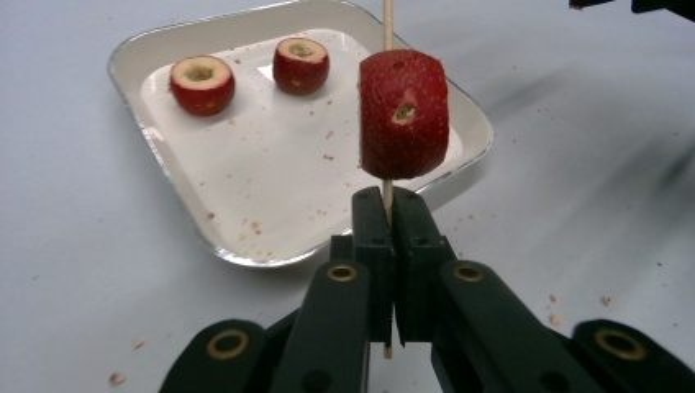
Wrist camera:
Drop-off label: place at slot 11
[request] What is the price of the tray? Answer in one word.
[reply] Unknown
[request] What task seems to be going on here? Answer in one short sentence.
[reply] A robotic gripper seems to be handling a piece of red fruit on a wooden skewer.
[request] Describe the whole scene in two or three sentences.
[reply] A black gripper holds a thin wooden stick with a piece of red fruit skewered on it. Behind it, a white tray with a shiny rim holds two more red fruits with their tops cut open. Small crumbs are scattered on the tray and the pale surface around it.
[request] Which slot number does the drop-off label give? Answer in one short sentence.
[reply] The label gives slot 11.
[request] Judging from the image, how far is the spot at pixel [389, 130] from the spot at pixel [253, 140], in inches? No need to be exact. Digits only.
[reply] 4
